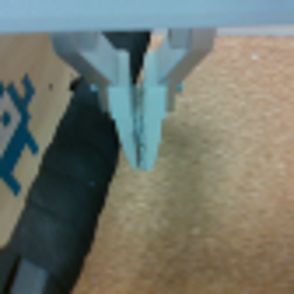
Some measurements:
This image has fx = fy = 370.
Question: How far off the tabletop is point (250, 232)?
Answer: 0.0cm.

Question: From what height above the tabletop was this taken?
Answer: 27.6cm.

